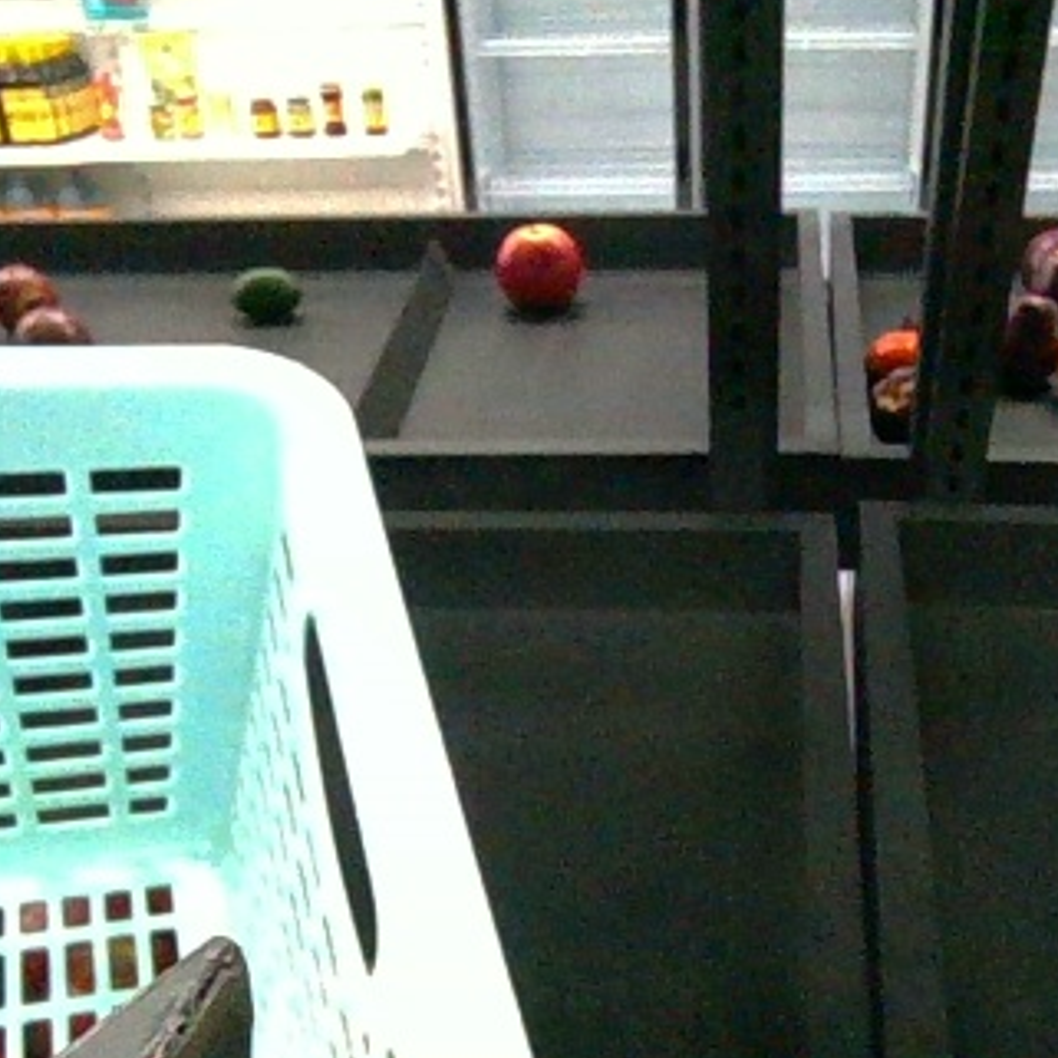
**Would you mind estimating how wide the red apple located at (538, 265) is? Measure in inches. Format: JSON**
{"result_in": 3.7}

**Depth to the red apple located at (538, 265), please. Measure in inches. Format: JSON**
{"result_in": 54.1}

**depth check: the basket located at (24, 723) vs the divider located at (852, 987), which is farther
Format: JSON**
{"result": "divider"}

